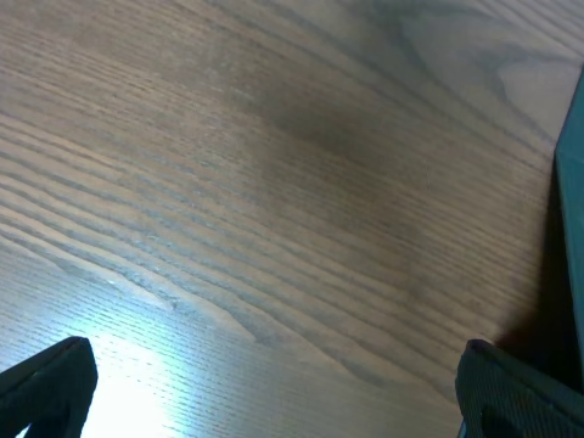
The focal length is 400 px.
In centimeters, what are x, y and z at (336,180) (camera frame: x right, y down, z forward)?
(3.1, -2.7, 28.0)

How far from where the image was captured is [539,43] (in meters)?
0.31

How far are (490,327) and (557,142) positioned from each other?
150mm

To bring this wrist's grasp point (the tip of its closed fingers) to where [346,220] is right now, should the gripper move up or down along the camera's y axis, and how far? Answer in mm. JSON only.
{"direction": "up", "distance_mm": 33}

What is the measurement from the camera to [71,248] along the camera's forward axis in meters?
0.25

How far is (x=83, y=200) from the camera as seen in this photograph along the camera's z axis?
0.825 ft

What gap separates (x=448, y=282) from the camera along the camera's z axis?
291 mm

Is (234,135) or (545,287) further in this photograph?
(545,287)

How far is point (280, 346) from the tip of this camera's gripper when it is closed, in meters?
0.18

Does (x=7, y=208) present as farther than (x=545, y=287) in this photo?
No

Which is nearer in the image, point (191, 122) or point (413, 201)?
point (191, 122)

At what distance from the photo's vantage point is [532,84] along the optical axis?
308 mm

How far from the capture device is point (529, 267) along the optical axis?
0.30 m

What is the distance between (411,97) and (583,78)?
0.14 meters

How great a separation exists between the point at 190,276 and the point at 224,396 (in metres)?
0.08

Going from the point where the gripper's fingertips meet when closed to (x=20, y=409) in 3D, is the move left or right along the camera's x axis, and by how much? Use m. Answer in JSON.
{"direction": "left", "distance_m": 0.043}

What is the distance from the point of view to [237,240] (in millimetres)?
267

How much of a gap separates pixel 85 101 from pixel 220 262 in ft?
0.46

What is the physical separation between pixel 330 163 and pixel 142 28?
0.516 feet

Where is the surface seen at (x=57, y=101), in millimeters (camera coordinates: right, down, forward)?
(-154, -77, 251)

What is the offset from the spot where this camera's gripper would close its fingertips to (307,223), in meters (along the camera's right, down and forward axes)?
(0.016, -0.031, 0.181)

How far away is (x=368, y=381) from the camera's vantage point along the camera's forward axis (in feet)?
0.92

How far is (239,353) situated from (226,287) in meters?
0.04

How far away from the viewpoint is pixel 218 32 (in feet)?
0.89

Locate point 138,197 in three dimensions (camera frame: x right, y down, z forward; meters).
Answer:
(-0.102, -0.014, 0.257)
